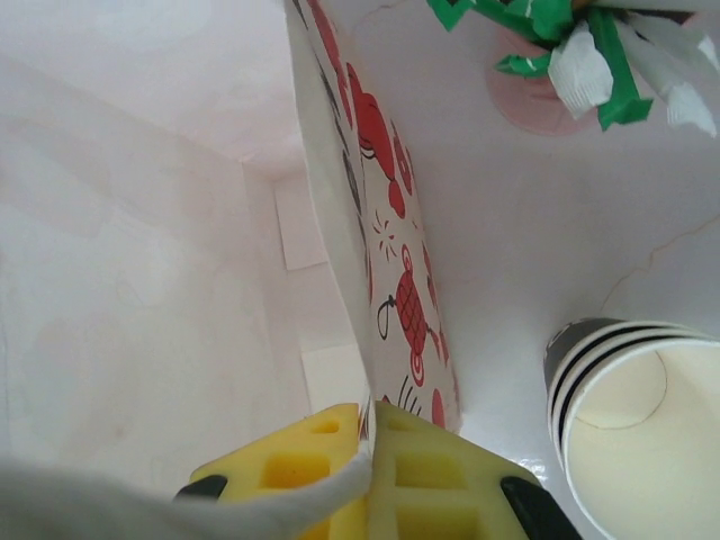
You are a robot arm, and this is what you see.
A string stretched from the point at column 546, row 467 to the point at column 606, row 260 would measure 15 cm.
From the viewpoint of this photo, the point at column 269, row 225 is 34 cm away.
Relative to the camera, the point at column 546, row 467 is deeper than the point at column 539, row 27 by 17 cm.
The z-distance from the camera to the point at column 606, row 260 is 29 cm.
The point at column 80, row 333 lies at roughly 20 cm from the camera.
Of the two, the point at column 565, row 155 and the point at column 21, row 315, the farther is the point at column 565, row 155.
